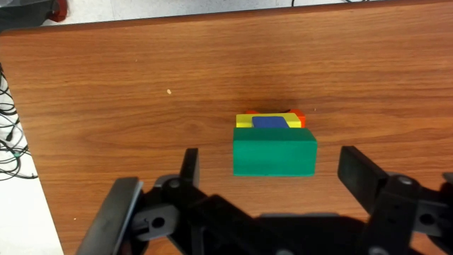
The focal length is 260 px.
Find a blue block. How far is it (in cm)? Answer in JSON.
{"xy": [270, 122], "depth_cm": 23.1}
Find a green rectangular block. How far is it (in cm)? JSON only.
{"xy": [274, 153], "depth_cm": 18.9}
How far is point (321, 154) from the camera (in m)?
0.33
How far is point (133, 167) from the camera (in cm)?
34.3
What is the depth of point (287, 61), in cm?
29.1
